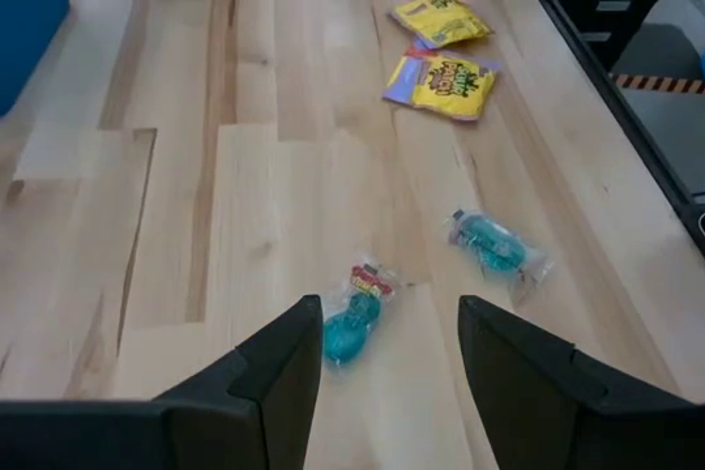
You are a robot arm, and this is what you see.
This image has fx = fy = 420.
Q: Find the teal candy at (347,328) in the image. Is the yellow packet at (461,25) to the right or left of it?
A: Right
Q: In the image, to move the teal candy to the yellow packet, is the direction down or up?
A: Up
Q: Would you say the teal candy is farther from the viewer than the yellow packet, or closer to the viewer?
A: Closer
